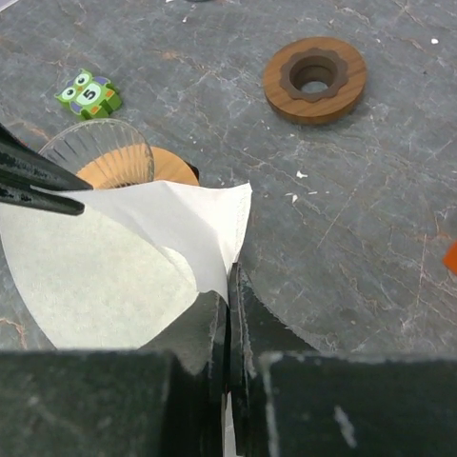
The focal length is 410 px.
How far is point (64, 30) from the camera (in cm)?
54.5
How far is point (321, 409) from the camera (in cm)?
3.1
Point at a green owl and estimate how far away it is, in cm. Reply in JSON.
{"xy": [89, 97], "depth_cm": 46.2}
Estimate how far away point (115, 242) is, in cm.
16.1
